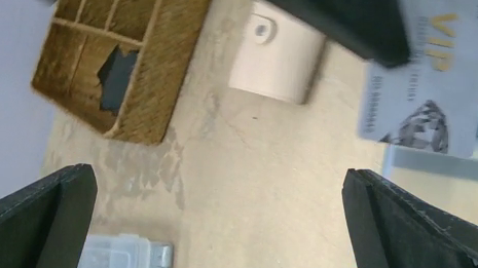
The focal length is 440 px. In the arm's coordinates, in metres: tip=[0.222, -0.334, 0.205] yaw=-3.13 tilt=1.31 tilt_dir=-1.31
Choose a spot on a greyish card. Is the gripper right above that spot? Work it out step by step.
Greyish card: pixel (424, 97)
Going straight down, the gripper lands at: (433, 224)
Error right in the picture ≈ 0.040 m (measured in the arm's xy plane; from this camera angle, the point appears left of the landing spot)
Error up in the picture ≈ 0.046 m
Picture right, in the arm's axes = (cos(yaw), sin(yaw)) = (cos(-3.13), sin(-3.13)) = (-1.000, -0.012)
Picture up, in the arm's axes = (-sin(yaw), cos(yaw)) = (0.012, -1.000)
Move = error right * picture right + error up * picture up = 0.040 * (-1.000, -0.012) + 0.046 * (0.012, -1.000) = (-0.039, -0.046) m
Goal = tip + move = (0.222, -0.334) + (-0.039, -0.046) = (0.183, -0.380) m
Length of the move = sqrt((-0.039)^2 + (-0.046)^2) = 0.060 m
Lined up (within 0.02 m)? 0.060 >= 0.02, so no
